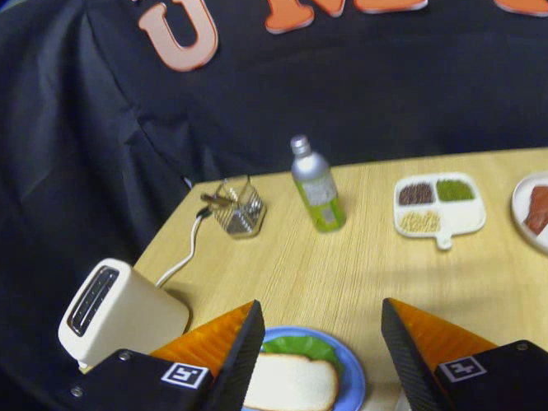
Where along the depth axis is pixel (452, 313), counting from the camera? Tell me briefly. 26.9 centimetres from the camera.
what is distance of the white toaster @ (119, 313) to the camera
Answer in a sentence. That's 31.4 centimetres.
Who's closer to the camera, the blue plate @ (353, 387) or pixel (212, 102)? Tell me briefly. The blue plate @ (353, 387).
